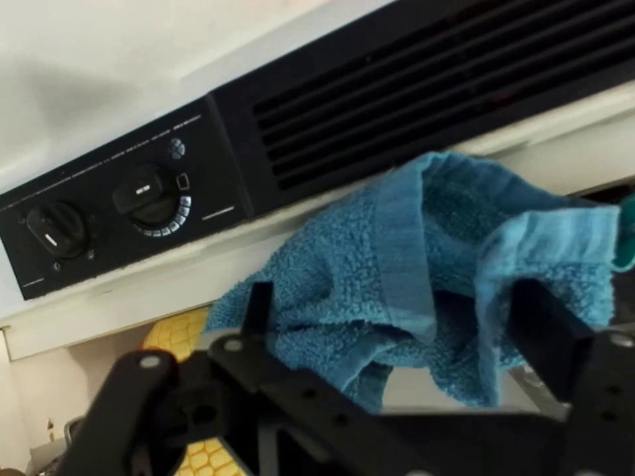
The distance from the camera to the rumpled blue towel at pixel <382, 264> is 15.9 centimeters.
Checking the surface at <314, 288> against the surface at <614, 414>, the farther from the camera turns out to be the surface at <314, 288>.
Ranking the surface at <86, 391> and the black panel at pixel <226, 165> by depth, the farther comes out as the surface at <86, 391>.
